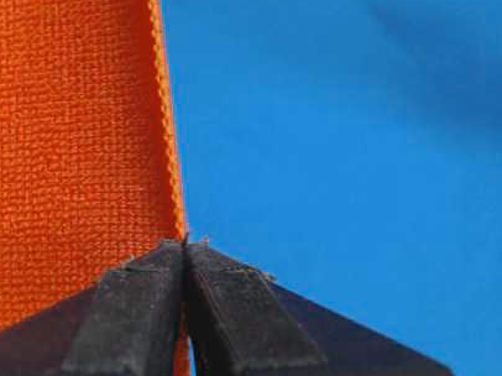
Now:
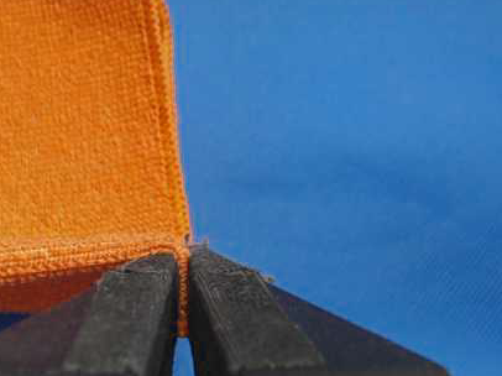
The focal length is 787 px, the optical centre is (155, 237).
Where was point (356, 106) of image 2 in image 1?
out of view
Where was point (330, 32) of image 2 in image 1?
out of view
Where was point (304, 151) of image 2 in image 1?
out of view
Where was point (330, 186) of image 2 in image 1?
out of view
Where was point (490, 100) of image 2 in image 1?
out of view
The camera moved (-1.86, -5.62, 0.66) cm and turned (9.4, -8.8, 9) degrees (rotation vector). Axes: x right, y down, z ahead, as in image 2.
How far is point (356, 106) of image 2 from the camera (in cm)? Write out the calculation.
In image 1: out of view, so can't triangulate
Depth by eye ≈ 24.1 cm
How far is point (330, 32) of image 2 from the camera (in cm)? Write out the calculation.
In image 1: out of view, so can't triangulate
Depth by eye ≈ 24.8 cm
